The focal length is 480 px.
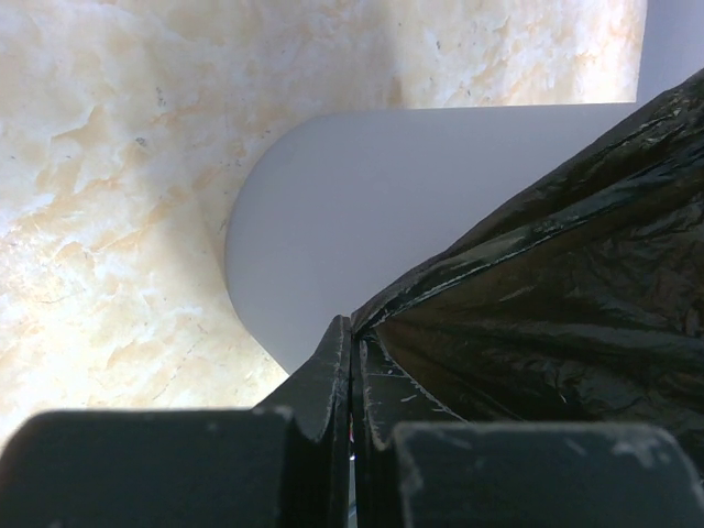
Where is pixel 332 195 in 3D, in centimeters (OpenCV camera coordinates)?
(-1.0, -3.5, 23.9)

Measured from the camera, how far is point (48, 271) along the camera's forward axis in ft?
0.808

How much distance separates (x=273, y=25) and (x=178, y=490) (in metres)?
0.301

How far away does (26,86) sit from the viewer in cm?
21.8

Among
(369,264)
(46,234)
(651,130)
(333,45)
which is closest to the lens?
(651,130)

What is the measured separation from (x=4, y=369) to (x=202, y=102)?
0.178 m

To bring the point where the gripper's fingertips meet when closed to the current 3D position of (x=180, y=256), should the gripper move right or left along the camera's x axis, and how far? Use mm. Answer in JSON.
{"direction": "left", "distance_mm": 104}

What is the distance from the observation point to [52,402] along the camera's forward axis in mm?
265

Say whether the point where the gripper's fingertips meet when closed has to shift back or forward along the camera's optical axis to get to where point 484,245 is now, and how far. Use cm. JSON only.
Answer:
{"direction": "back", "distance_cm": 1.8}

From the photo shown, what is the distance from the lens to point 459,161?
196 mm

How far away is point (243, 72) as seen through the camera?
0.924 ft

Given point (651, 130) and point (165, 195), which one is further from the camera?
point (165, 195)

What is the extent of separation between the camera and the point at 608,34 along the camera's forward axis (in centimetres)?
53.2

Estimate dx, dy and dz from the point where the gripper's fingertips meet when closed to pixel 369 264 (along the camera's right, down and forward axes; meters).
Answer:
(0.007, -0.019, 0.060)

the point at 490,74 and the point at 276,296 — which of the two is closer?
the point at 276,296

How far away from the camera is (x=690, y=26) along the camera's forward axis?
0.604 metres

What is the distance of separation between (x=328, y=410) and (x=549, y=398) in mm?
84

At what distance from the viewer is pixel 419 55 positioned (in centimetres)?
36.4

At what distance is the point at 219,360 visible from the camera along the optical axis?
32.9 centimetres

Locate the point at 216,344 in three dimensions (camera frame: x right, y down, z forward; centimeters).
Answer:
(-9.3, 5.5, 32.3)

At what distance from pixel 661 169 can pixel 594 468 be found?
0.123 meters

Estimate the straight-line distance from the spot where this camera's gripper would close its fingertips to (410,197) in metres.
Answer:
0.076

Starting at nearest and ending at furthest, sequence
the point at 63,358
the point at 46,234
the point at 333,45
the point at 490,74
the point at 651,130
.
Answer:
the point at 651,130 < the point at 46,234 < the point at 63,358 < the point at 333,45 < the point at 490,74

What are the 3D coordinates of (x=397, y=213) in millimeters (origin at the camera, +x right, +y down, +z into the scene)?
(20, -22, 205)

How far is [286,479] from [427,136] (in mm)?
202

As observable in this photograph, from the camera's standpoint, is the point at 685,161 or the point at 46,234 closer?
the point at 685,161

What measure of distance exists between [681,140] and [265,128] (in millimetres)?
233
